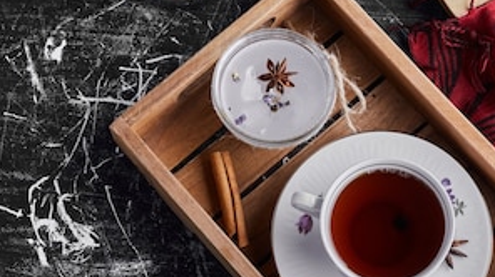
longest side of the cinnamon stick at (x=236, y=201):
6.3 centimetres
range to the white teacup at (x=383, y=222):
112.6 centimetres
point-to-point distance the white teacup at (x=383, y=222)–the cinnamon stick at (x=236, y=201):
10.0 centimetres
